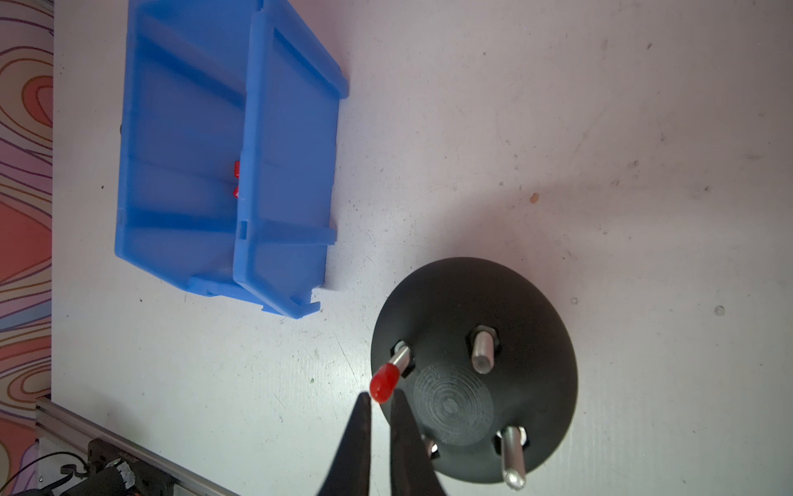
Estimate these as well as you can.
1. For the screw at (x=483, y=360), what's the left/right correction for the gripper? Answer in m. Number only. Use signs: + is right.
0.038
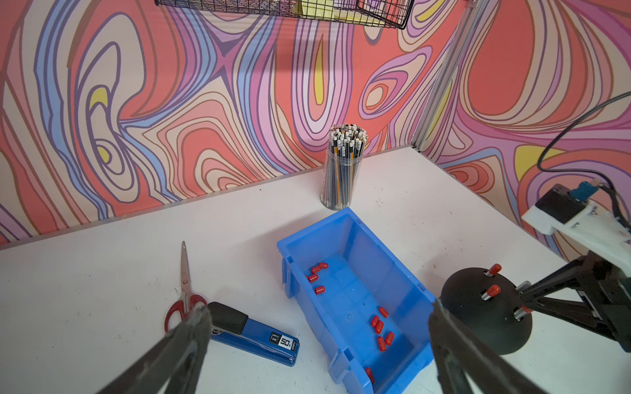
2. For the blue bin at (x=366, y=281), what's the left/right correction for the gripper? Answer in m. Number only. Use signs: + is right.
0.097
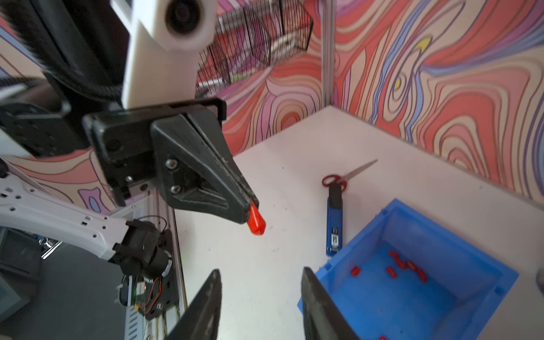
3. For the blue bin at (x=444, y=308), what's the left/right correction for the gripper? Answer in m. Number only. Use signs: + is right.
0.301
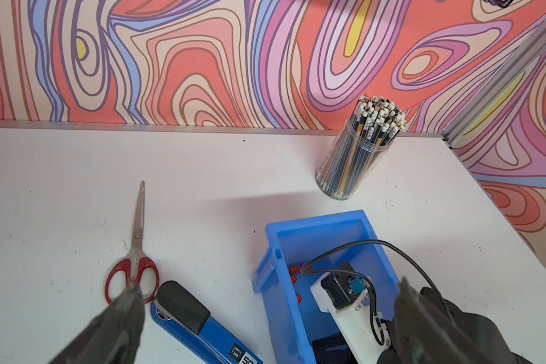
4. For the scissors blade, what's the left/right correction for the gripper? Answer in m. Number only. Count right as positive.
-0.199
